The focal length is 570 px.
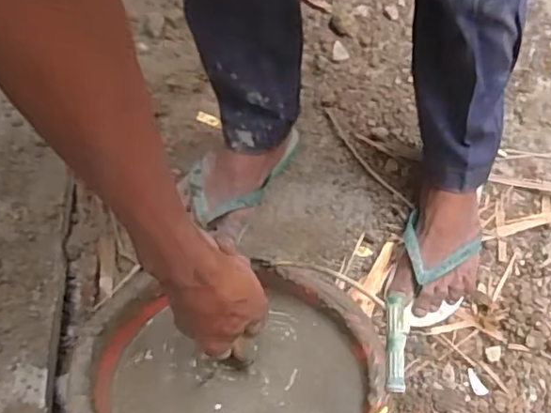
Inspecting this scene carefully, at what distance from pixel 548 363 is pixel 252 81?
53.8 cm

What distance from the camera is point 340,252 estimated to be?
2.724ft

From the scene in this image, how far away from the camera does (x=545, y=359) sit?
0.71 metres

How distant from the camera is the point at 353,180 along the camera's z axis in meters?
0.89

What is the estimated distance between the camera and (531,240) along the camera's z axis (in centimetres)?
79.4

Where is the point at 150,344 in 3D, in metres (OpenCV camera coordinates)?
(-0.125, 0.149, 0.619)

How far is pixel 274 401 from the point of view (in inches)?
22.29

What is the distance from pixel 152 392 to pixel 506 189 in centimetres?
57.8

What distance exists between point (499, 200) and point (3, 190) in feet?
2.27

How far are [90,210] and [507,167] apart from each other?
61.1 cm

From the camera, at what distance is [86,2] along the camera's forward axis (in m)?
0.35

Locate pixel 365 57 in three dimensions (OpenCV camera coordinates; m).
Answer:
(0.160, -0.243, 1.009)

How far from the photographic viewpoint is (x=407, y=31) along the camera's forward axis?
1.02 m

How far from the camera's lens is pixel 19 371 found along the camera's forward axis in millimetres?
719

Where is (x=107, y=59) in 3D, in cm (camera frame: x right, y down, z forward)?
(-8.8, -7.7, 36.4)

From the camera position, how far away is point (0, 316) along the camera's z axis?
756 millimetres
